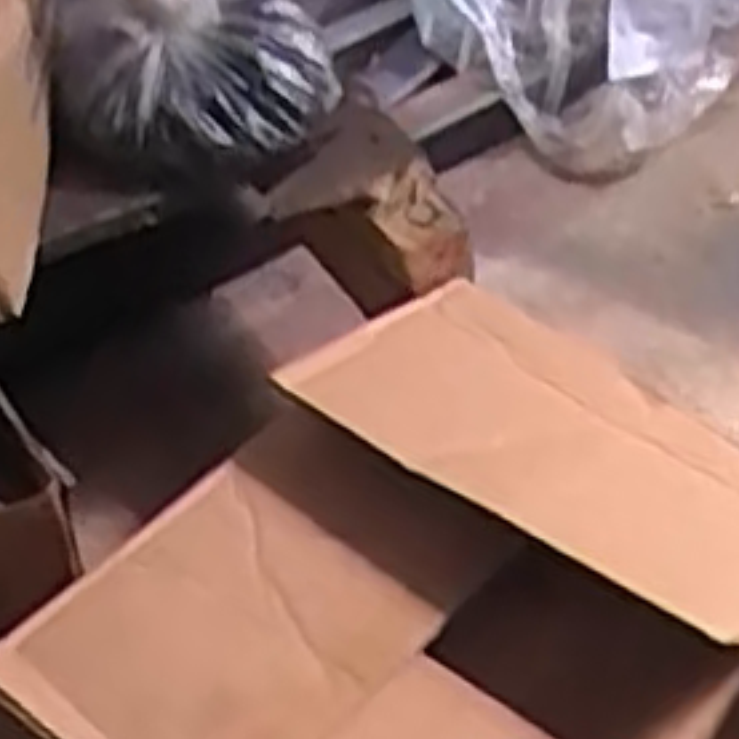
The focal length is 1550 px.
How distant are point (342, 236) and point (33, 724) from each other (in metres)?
0.318

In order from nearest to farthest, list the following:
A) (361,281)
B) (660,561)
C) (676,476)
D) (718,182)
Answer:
(660,561)
(676,476)
(361,281)
(718,182)

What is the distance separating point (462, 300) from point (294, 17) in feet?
0.537

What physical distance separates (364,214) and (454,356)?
0.284ft

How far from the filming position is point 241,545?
0.700m

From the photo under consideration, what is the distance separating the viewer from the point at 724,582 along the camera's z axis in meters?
0.619

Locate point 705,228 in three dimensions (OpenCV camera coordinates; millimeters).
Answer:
(212, -90, 976)

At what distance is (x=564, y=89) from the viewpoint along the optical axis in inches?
40.91

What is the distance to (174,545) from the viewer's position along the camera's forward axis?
70.0 cm

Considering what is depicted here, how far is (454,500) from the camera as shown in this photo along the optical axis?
2.187 feet

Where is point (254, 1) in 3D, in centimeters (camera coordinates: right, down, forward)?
(-5.6, -18.2, 80.8)

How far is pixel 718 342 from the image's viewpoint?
929 mm

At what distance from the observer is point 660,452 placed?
2.333 feet

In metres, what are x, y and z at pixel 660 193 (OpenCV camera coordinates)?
(0.196, -0.119, 1.050)

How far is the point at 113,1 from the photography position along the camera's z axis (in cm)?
77.5

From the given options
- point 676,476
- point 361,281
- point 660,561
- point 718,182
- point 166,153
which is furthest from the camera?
point 718,182

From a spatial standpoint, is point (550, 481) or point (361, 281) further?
point (361, 281)

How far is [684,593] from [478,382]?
19.4cm

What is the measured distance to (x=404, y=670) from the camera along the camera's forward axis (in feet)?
2.140

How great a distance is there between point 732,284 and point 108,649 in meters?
0.473

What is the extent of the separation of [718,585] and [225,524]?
8.95 inches

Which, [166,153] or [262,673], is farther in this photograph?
[166,153]

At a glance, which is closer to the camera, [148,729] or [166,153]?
[148,729]
